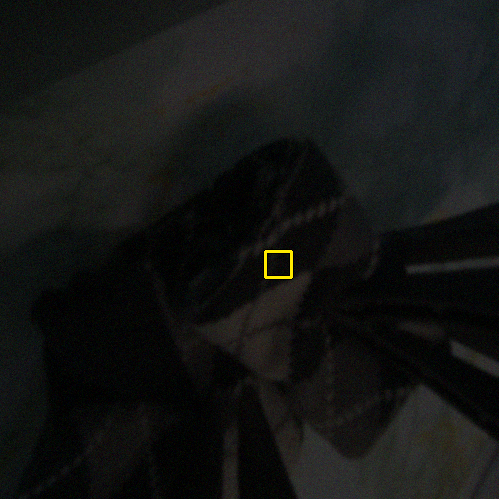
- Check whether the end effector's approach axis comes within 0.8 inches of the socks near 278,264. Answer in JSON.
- {"result": false}
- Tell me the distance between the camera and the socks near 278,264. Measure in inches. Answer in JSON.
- {"result_in": 3.1}
